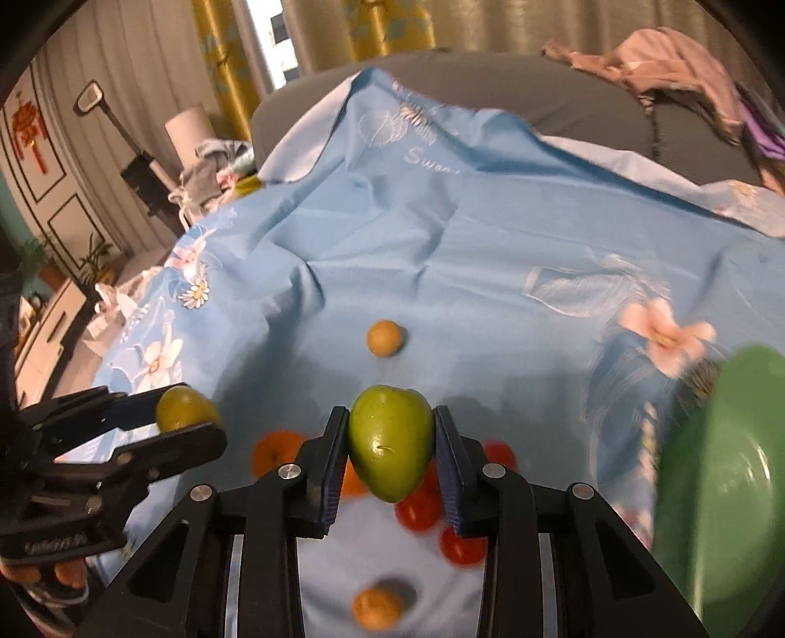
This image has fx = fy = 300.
- How much distance lies between the small orange fruit near (x=385, y=335) and the blue cloth near (x=527, y=271), point to point?
- around 4.7 in
- What width must the gripper clear to close on the small orange fruit near (x=385, y=335)?
- around 1.0 in
- For my depth test, please say which of the green fruit near (x=391, y=421) and the blue cloth is the farther object.
- the blue cloth
